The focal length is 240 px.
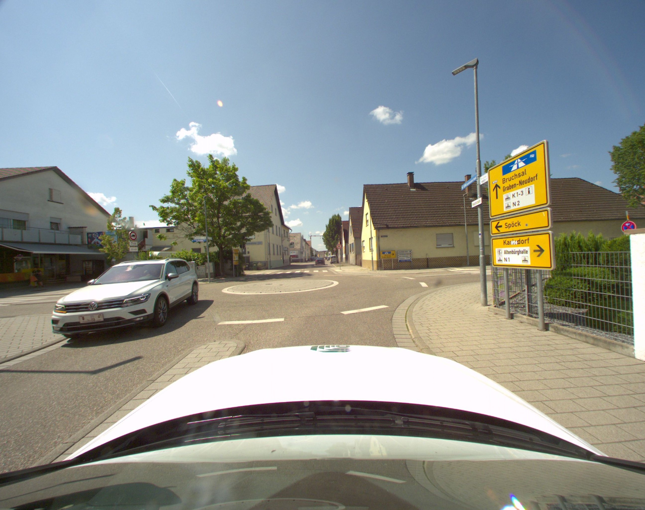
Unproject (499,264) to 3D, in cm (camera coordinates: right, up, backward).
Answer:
(375, -23, -526)

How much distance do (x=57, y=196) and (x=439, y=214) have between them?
3537 cm

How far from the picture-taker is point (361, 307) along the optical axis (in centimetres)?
698

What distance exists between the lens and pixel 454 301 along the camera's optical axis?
22.7 ft

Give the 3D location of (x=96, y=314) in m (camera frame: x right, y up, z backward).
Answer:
(-4.82, -1.26, -5.05)

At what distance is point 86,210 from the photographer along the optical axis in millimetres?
24752

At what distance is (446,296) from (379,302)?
7.62 feet

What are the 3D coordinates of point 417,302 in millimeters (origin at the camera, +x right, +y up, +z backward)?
(2695, -1447, -7169)

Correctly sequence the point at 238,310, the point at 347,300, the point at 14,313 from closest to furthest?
the point at 238,310 < the point at 347,300 < the point at 14,313

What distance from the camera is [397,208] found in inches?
931

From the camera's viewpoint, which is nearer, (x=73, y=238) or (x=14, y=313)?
(x=14, y=313)

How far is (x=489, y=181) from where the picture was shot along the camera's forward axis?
545 centimetres

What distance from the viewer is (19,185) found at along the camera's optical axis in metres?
19.1

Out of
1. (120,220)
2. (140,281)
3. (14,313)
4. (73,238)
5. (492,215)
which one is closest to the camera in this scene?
(492,215)

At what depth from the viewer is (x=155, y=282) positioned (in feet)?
19.9

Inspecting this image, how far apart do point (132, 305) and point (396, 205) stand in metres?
22.4

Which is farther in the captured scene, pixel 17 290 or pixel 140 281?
pixel 17 290

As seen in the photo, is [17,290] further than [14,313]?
Yes

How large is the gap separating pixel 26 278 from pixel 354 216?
35.1 meters

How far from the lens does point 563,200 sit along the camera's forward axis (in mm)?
24304

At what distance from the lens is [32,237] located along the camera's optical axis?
1876cm

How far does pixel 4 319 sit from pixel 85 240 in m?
19.9

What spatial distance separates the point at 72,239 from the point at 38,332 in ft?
75.4
